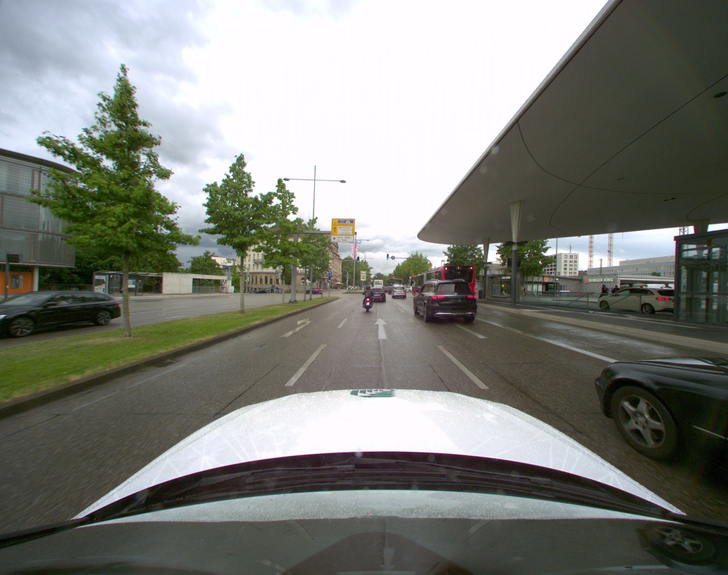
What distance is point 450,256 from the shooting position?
55.1 m

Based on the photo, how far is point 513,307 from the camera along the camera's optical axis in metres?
16.5

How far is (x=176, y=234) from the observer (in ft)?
27.0

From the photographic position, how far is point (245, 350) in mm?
6673

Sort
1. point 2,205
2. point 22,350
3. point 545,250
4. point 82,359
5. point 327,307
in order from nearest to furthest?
point 82,359 → point 22,350 → point 327,307 → point 2,205 → point 545,250

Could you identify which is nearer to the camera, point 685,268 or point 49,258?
point 685,268

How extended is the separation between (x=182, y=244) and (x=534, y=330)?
11674 millimetres

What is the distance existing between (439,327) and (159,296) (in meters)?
40.9

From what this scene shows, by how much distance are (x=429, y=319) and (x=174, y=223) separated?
953cm

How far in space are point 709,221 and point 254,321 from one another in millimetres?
32865

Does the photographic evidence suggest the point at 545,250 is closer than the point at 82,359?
No

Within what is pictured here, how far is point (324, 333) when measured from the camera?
902 cm

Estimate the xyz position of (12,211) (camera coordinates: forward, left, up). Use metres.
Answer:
(26.16, 34.27, 7.03)

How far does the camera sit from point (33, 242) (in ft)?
90.4

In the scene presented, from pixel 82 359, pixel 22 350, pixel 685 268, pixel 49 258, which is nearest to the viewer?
pixel 82 359

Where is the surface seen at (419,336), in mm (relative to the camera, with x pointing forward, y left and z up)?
(8272, -1526, -1528)

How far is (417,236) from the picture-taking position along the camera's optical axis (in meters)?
35.0

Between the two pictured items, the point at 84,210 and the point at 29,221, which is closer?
the point at 84,210

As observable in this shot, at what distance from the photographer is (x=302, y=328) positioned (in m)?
10.2

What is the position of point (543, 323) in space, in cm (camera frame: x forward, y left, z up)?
(1073, -688, -148)

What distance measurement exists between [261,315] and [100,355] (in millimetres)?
7327

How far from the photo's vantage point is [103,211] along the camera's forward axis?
6620 mm

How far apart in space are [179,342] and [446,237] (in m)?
29.5
